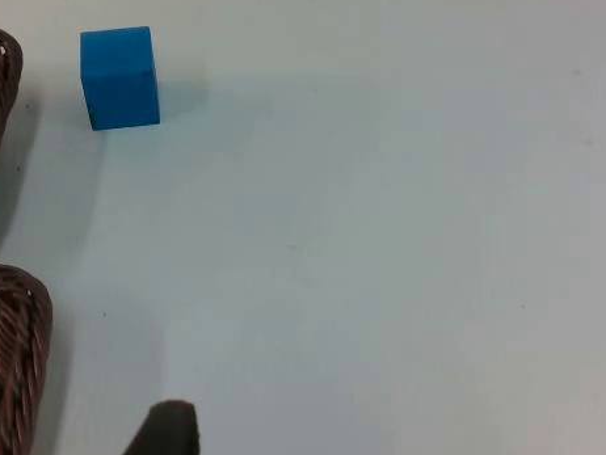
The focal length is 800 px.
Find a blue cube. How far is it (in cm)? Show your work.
Location: (118, 60)
Endpoints: (113, 29), (123, 125)
Span in the image = √((123 - 113)² + (125 - 29)²) = 97 px
True span ≈ 6.7 cm
Depth = focal length · true span / span in the image = 800 · 6.7 / 97 = 55.3 cm
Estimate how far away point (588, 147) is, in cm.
54.2
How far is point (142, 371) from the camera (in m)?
0.442
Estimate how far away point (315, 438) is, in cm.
41.2
